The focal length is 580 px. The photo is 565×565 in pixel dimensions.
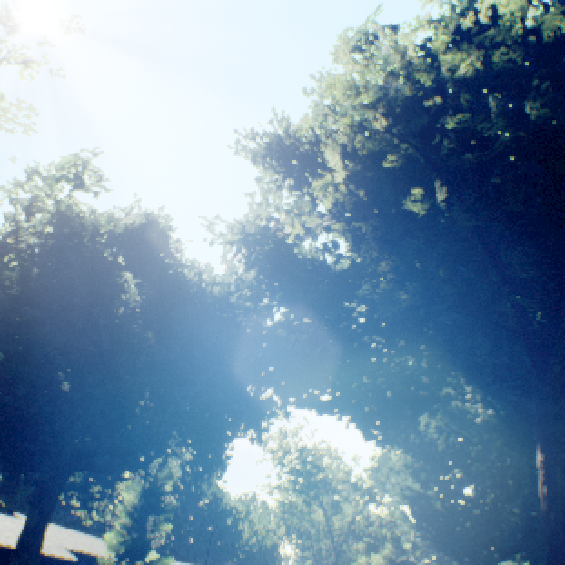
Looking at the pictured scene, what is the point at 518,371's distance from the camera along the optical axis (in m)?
27.4

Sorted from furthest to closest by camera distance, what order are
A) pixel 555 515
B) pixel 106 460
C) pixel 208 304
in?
pixel 106 460, pixel 208 304, pixel 555 515

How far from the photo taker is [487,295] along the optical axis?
24211 millimetres

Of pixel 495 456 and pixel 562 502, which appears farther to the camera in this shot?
pixel 495 456

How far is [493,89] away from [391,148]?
235 inches

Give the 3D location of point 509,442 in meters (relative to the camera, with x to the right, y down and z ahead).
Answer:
(11.95, 8.61, 32.42)

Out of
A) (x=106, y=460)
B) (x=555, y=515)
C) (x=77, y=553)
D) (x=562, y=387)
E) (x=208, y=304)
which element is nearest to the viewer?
(x=555, y=515)

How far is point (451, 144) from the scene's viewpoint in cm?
2261

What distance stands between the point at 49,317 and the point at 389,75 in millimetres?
24750

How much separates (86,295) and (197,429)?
13.0 metres

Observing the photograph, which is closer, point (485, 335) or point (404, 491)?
point (485, 335)

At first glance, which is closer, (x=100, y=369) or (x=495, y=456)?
(x=100, y=369)

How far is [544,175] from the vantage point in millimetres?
26546

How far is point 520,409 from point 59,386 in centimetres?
2794

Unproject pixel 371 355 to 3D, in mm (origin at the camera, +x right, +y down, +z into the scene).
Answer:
(3944, 3384, 27328)

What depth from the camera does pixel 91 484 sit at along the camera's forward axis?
4259cm

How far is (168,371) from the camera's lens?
34598 mm

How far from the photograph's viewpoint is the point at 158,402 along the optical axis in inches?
1411

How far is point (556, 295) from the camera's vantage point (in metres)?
24.6

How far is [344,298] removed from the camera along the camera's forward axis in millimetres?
26424

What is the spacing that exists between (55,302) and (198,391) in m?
11.2

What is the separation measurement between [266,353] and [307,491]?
29.1 meters

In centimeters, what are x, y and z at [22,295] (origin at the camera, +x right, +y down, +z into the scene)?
(-1676, 85, 3580)
